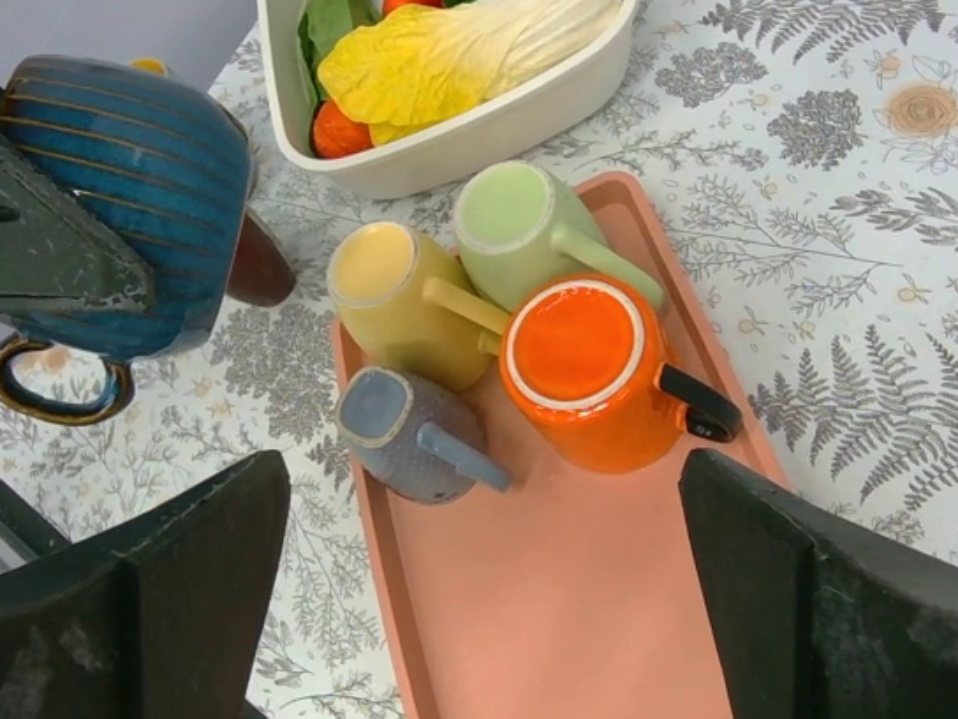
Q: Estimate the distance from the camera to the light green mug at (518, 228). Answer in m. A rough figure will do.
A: 0.39
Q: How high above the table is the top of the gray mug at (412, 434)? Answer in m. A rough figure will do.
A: 0.11
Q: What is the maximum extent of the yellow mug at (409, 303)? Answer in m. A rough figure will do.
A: 0.12
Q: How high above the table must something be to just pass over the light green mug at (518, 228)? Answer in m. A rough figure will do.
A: 0.12
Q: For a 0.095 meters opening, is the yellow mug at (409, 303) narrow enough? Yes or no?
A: Yes.
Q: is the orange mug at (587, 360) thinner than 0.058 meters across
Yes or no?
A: No.
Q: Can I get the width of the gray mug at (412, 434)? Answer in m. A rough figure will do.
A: 0.06
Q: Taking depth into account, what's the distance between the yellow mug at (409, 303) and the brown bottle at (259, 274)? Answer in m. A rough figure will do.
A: 0.20
